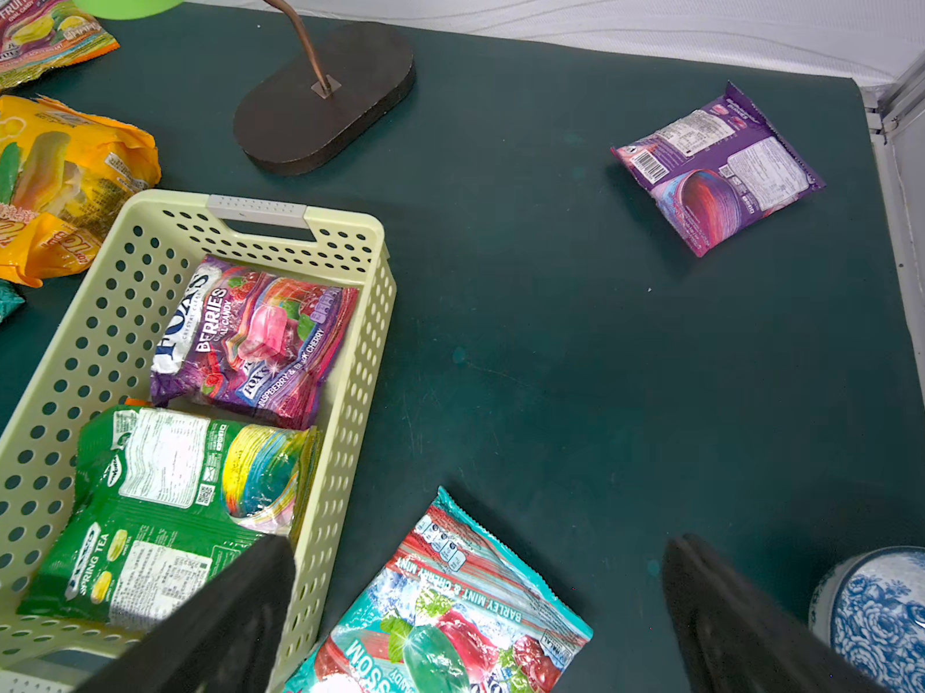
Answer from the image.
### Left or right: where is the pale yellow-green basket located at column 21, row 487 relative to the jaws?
left

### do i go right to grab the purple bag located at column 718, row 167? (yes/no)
yes

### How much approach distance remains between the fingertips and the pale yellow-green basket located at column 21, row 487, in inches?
4.8 inches

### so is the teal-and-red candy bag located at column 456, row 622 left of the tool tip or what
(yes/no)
yes

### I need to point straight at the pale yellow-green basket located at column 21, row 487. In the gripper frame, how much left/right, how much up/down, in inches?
11.6 inches left / 4.2 inches down

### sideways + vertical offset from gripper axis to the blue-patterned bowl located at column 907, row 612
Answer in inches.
10.1 inches right / 6.0 inches down

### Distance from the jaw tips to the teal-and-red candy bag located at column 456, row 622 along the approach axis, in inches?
3.6 inches

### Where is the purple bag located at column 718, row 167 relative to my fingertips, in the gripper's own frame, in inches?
9.4 inches right / 2.3 inches up / 13.9 inches forward

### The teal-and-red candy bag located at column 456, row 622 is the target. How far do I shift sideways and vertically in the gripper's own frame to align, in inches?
0.4 inches left / 7.4 inches down

